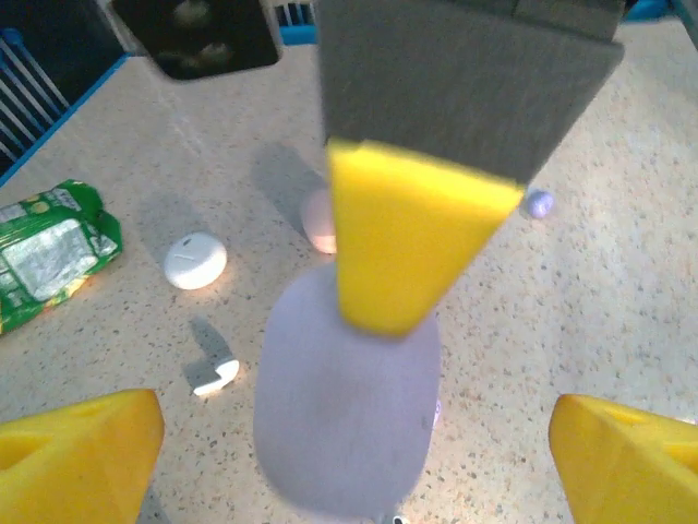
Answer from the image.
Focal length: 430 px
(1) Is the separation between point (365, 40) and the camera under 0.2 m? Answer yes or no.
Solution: Yes.
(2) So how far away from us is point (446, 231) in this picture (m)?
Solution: 0.075
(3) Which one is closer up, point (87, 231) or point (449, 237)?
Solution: point (449, 237)
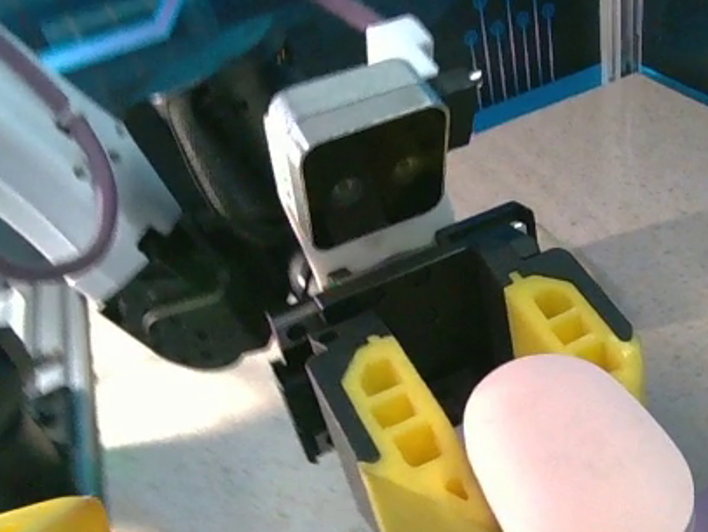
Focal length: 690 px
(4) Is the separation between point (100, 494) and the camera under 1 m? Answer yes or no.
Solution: Yes.
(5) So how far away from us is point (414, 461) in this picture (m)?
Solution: 0.171
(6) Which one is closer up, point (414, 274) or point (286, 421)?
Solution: point (414, 274)
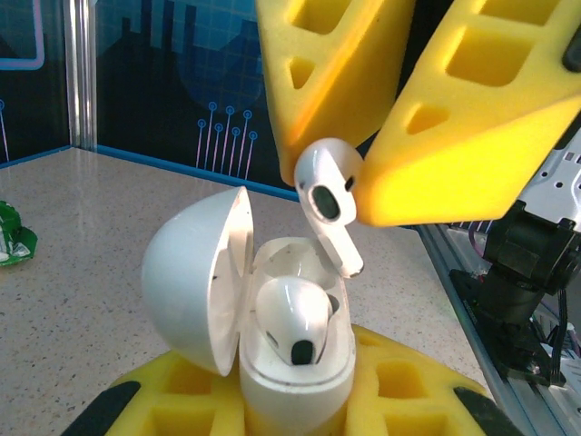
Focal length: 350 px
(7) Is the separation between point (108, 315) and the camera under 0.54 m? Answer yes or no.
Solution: Yes.
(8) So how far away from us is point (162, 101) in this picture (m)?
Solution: 0.722
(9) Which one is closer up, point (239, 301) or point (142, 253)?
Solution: point (239, 301)
